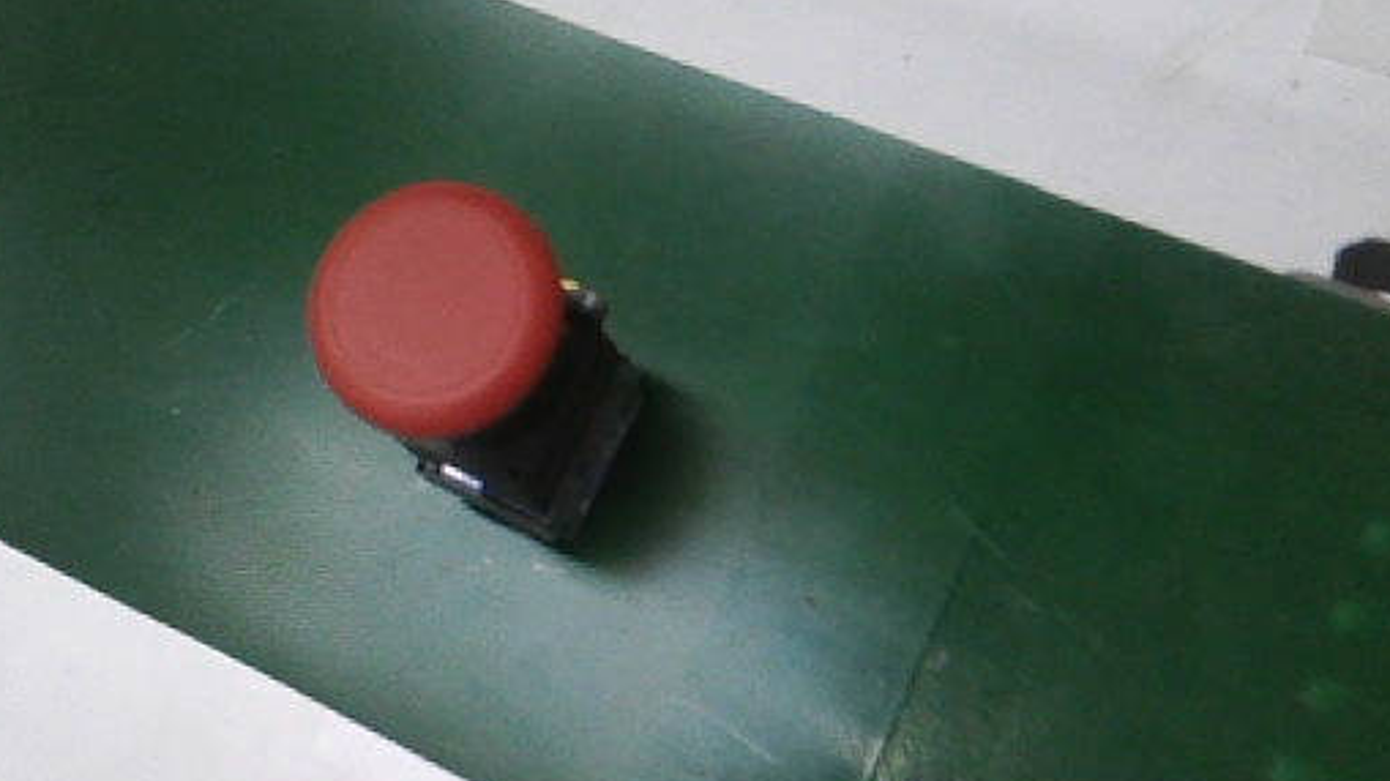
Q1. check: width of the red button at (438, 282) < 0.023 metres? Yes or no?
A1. No.

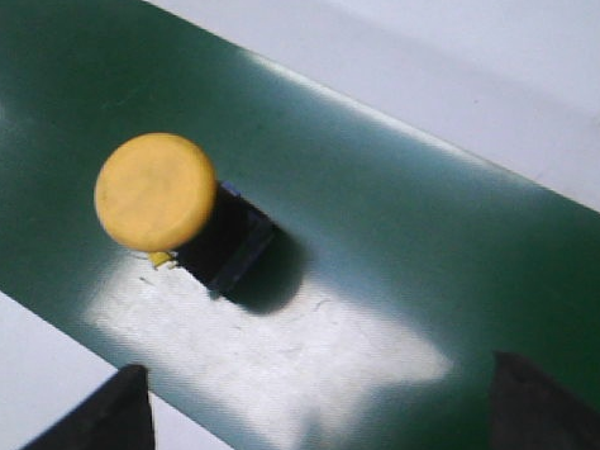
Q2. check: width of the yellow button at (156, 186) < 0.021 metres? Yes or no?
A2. No.

